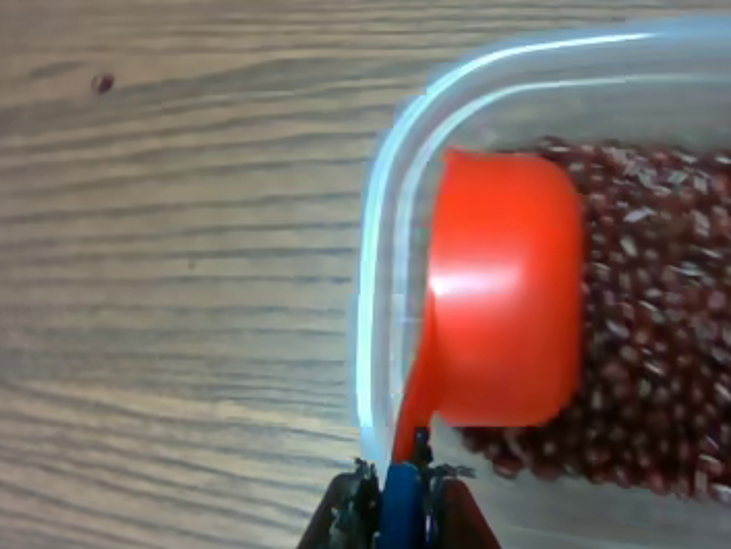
When the point at <388, 187> and the point at <558, 23> are compared by distance to the camera, the closer is the point at <388, 187>.
Measured from the camera, the point at <671, 255> is 17 centimeters away.
In this photo, of the point at <81, 452> and the point at <483, 494>, the one closer to the camera is the point at <483, 494>.
From where the picture was taken, the point at <288, 88> is about 23 centimeters away.
From the lens, the point at <576, 498> is about 20 centimeters away.
Going straight from the point at <81, 452> to the point at <558, 23> covers 22 centimeters.
